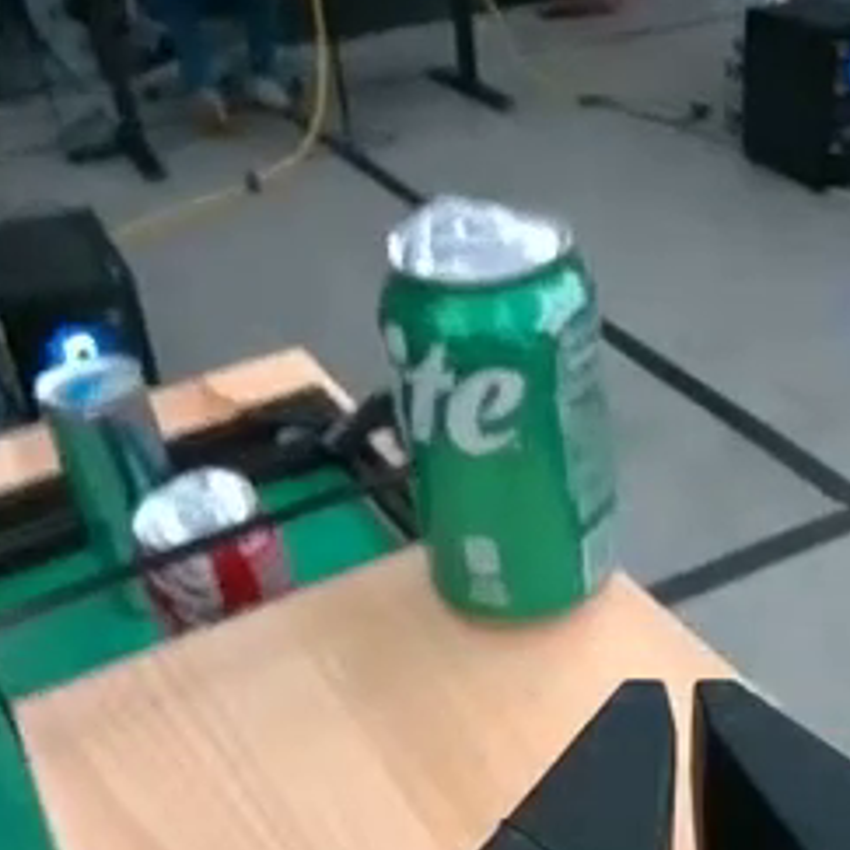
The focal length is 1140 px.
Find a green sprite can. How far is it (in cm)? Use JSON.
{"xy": [484, 295], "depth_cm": 31.4}
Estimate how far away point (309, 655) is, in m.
0.374
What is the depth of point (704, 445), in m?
2.367
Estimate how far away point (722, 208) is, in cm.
347.3
